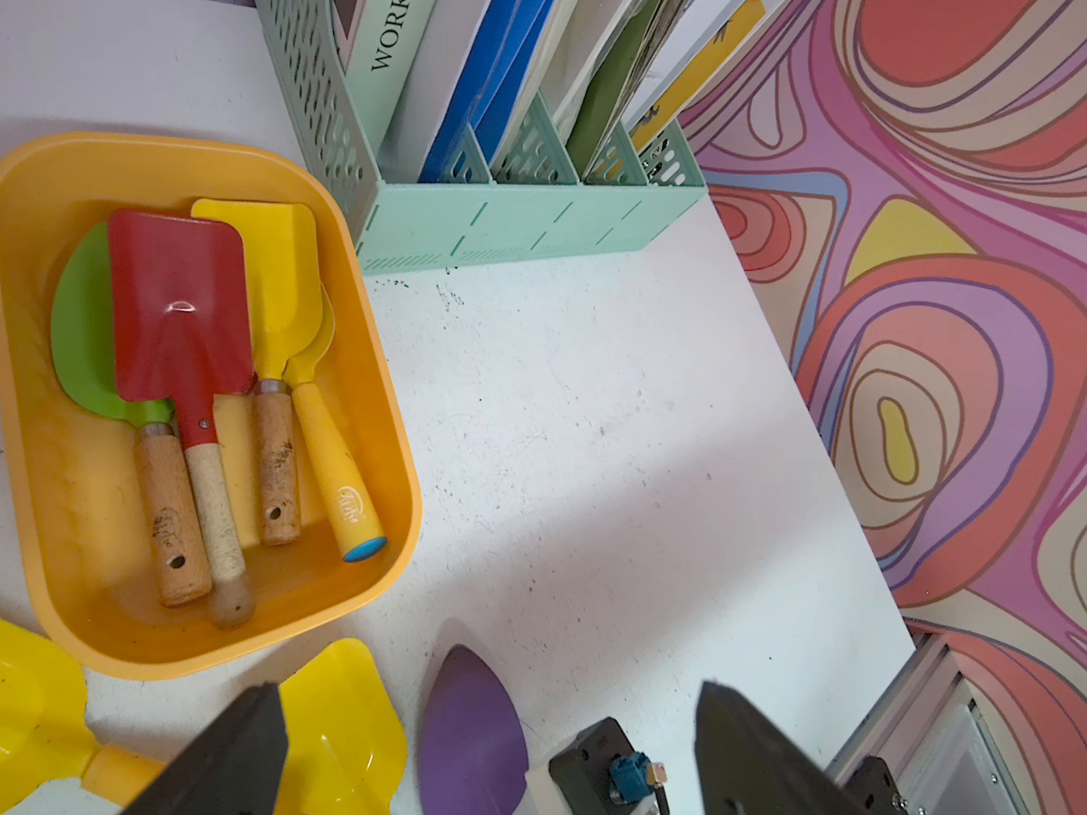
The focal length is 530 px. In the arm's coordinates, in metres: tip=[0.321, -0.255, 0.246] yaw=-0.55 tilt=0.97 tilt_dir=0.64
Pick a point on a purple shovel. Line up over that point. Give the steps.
Purple shovel: pixel (474, 755)
Spot straight below the gripper: (281, 682)
Error right in the image ≈ 0.112 m
Error up in the image ≈ -0.038 m
Image right, in the arm's axes = (cos(yaw), sin(yaw)) = (cos(-0.55), sin(-0.55)) = (0.853, -0.523)
Image up, in the arm's axes = (-sin(yaw), cos(yaw)) = (0.523, 0.853)
Move = error right · image right + error up · image up = 0.112 · (0.853, -0.523) + (-0.038) · (0.523, 0.853) = (0.076, -0.091) m
New position = tip + move = (0.321, -0.255) + (0.076, -0.091) = (0.397, -0.346) m
Distance to move = √(0.076² + (-0.091)²) = 0.119 m
Lined up before moving (within 0.02 m)? 0.119 ≥ 0.02, so no
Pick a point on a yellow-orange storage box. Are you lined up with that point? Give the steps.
Yellow-orange storage box: pixel (2, 339)
Spot straight below the gripper: (281, 682)
Error right in the image ≈ -0.139 m
Error up in the image ≈ 0.125 m
Image right, in the arm's axes = (cos(yaw), sin(yaw)) = (cos(-0.55), sin(-0.55)) = (0.853, -0.523)
Image up, in the arm's axes = (-sin(yaw), cos(yaw)) = (0.523, 0.853)
Move = error right · image right + error up · image up = -0.139 · (0.853, -0.523) + 0.125 · (0.523, 0.853) = (-0.053, 0.179) m
New position = tip + move = (0.321, -0.255) + (-0.053, 0.179) = (0.268, -0.076) m
Distance to move = √((-0.053)² + 0.179²) = 0.187 m
Lined up (within 0.02 m)? 0.187 ≥ 0.02, so no
